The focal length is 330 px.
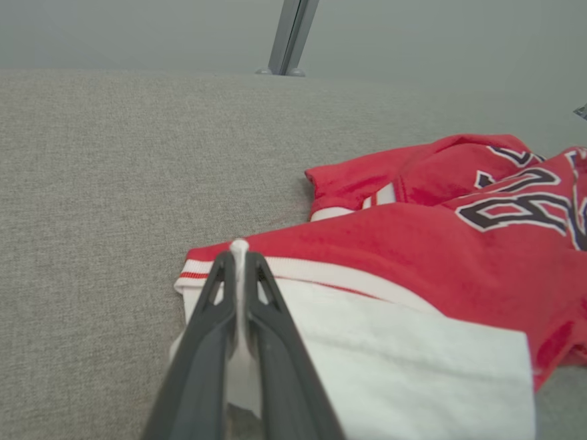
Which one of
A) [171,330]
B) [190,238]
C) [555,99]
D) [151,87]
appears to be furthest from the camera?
[555,99]

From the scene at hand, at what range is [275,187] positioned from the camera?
8.44 inches

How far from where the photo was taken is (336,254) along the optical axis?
0.477 feet

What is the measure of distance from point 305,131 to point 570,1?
893 mm

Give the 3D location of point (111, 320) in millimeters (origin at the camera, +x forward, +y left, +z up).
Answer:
(130, 79, -44)

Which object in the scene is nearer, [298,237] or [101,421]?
[101,421]

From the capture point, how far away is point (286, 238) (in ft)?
0.493

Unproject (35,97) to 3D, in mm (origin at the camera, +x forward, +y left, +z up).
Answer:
(219, 190, 92)

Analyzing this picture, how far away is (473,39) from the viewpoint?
0.778 meters

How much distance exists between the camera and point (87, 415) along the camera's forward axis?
4.18 inches

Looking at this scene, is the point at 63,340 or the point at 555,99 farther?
the point at 555,99

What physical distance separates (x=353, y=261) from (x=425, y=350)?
1.72 inches

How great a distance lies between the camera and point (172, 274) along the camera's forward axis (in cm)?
15.3

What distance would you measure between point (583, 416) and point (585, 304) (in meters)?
0.059

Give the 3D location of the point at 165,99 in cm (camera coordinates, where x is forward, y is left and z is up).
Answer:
(25.8, 10.4, 9.9)

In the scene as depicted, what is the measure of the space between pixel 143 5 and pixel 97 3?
67 mm

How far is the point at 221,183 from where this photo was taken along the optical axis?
0.666 ft

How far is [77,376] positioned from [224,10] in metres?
0.589

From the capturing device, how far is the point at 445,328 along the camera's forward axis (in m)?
0.119

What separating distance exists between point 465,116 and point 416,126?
106mm

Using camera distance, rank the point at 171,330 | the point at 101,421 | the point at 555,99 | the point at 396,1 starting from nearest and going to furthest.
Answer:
the point at 101,421 < the point at 171,330 < the point at 396,1 < the point at 555,99

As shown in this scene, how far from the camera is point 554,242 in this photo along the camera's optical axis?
169mm

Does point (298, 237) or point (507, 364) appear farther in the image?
point (298, 237)
